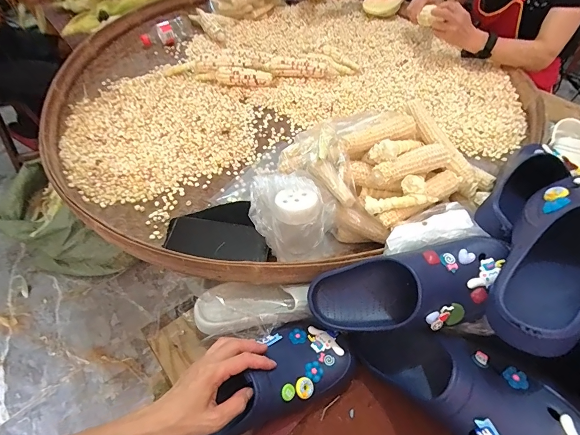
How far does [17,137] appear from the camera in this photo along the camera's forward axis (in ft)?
5.803

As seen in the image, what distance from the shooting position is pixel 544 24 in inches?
34.68

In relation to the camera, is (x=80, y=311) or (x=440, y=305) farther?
(x=80, y=311)

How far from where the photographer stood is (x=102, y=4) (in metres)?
1.335

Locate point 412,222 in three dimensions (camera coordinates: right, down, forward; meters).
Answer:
(0.181, 0.008, 0.504)

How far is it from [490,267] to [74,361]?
53.65 inches

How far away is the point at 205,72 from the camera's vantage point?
38.60 inches

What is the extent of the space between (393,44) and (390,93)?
0.847 ft

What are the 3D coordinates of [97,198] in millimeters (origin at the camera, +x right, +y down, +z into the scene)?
(-404, -39, 712)

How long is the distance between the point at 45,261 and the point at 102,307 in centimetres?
37.2

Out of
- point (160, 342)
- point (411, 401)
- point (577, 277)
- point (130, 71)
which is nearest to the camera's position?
point (577, 277)

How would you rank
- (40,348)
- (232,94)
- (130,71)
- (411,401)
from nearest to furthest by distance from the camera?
1. (411,401)
2. (232,94)
3. (130,71)
4. (40,348)

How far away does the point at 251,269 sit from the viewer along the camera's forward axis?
504 millimetres

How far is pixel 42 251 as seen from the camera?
1462mm

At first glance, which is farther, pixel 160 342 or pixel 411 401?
pixel 160 342

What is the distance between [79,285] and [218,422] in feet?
4.408

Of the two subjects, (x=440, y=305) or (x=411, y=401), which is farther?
(x=411, y=401)

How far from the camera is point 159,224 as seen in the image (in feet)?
2.173

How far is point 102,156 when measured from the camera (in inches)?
31.27

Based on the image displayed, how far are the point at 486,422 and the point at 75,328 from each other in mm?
1426

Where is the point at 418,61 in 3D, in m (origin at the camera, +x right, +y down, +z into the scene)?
(0.374, -0.453, 0.990)

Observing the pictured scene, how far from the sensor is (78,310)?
1.368 m

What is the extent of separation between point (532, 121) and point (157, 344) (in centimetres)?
92.1
